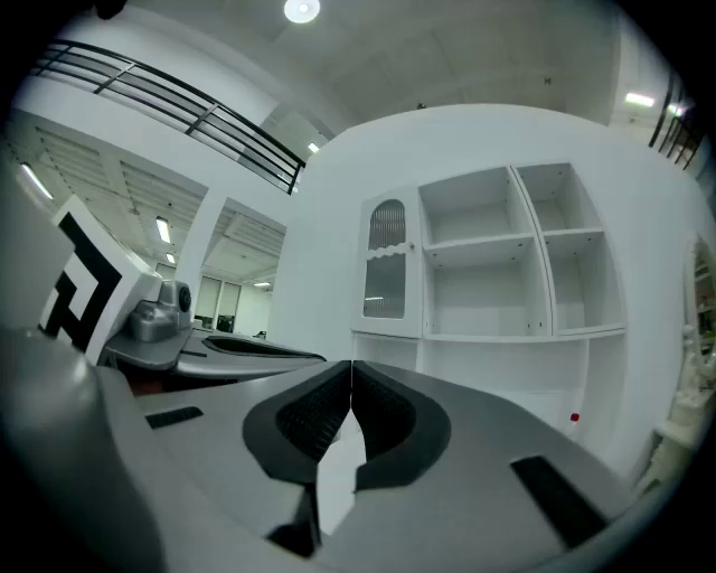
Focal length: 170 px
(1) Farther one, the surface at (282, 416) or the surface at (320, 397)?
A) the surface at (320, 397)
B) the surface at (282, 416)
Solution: A)
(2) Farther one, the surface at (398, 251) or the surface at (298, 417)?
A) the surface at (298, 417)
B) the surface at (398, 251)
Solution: B)
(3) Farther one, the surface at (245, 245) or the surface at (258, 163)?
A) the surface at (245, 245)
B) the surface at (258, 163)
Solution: A)
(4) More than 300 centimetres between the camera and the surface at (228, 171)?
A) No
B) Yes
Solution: A)
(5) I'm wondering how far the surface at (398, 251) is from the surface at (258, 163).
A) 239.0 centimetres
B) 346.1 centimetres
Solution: A)
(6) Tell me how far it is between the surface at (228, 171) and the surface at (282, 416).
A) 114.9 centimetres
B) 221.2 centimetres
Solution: B)
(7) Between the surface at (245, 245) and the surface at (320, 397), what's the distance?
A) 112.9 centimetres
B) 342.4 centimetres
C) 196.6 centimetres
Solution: B)
